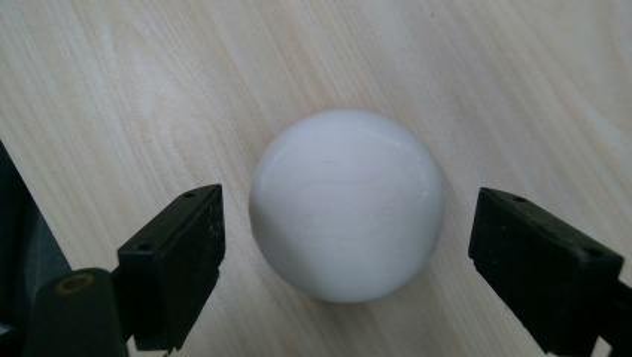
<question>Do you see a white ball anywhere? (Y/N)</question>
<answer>Y.</answer>
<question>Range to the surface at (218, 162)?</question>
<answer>About 14.0cm.</answer>
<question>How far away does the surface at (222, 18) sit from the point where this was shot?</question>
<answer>About 13.8cm.</answer>
